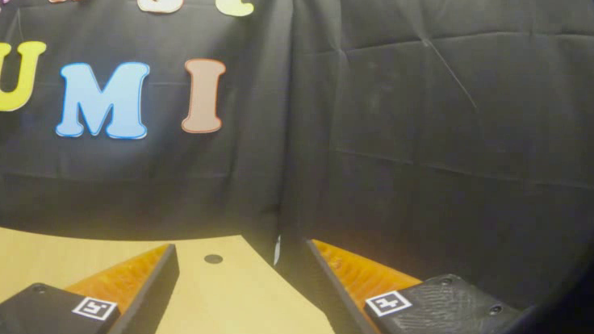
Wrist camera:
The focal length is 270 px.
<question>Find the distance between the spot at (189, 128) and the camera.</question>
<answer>Estimated at 31.4 in.</answer>
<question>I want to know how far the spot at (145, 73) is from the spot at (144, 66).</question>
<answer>About 1.1 in.</answer>
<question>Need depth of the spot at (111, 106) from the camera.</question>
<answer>It's 25.5 in away.</answer>
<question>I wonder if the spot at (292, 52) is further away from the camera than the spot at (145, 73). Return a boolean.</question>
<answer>true</answer>
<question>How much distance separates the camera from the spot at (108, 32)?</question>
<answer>I'd say 23.0 in.</answer>
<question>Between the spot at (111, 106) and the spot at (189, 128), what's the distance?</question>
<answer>Roughly 10.6 in in a straight line.</answer>
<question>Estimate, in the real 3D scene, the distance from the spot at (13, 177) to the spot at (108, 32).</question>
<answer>My estimate is 25.3 in.</answer>
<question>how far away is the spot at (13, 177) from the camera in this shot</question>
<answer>About 18.5 in from the camera.</answer>
